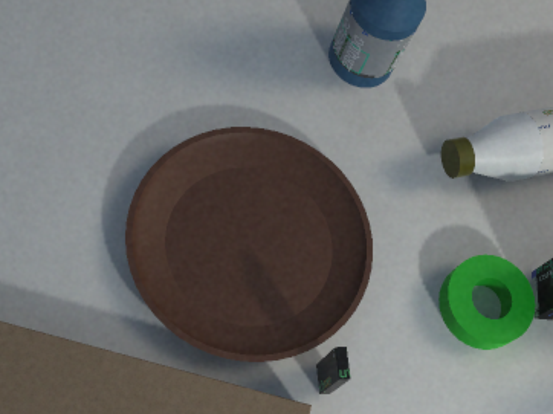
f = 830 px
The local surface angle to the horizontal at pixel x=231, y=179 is 0 degrees.
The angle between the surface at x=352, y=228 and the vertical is 63 degrees.
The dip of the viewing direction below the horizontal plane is 65 degrees.
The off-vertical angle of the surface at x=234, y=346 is 61 degrees.
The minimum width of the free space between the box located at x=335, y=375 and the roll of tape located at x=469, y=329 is 0.098 metres.
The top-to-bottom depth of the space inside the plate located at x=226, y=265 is 0.012 metres.
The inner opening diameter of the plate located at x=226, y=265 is 0.170 metres.
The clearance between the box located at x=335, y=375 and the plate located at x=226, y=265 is 0.010 metres.
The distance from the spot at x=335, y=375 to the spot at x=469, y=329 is 0.121 metres.
